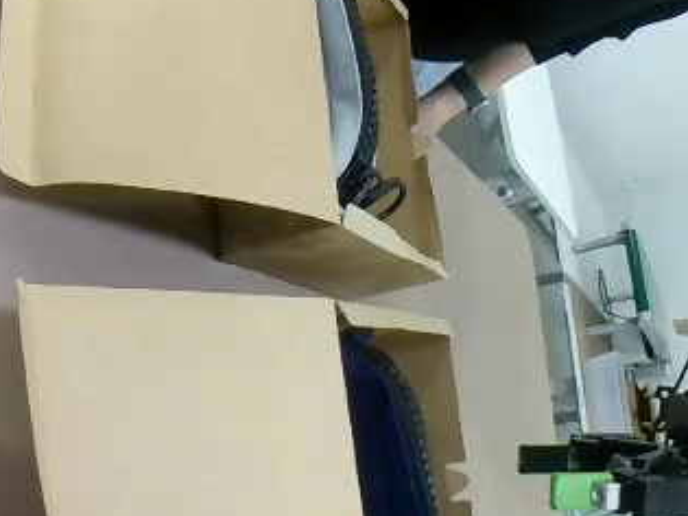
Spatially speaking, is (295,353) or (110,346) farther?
(295,353)

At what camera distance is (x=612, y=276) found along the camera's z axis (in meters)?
2.623

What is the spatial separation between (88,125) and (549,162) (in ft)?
4.633

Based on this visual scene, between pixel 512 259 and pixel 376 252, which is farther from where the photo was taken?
pixel 512 259

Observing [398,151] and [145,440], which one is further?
[398,151]

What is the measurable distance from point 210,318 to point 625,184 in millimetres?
3816

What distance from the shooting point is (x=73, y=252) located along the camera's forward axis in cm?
37.7

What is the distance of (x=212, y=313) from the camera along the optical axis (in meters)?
0.344

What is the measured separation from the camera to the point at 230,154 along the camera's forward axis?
1.293 feet

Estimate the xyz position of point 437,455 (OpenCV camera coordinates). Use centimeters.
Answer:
(6.9, 14.5, 56.9)

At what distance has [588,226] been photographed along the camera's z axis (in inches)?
91.06

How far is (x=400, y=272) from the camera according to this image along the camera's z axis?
0.581 meters

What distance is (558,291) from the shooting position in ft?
7.213

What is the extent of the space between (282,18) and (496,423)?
2.044 ft

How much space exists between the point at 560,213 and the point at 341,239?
50.26 inches

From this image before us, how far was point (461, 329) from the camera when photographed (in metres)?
0.872

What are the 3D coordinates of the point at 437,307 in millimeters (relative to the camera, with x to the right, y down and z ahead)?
(97, 50, 817)
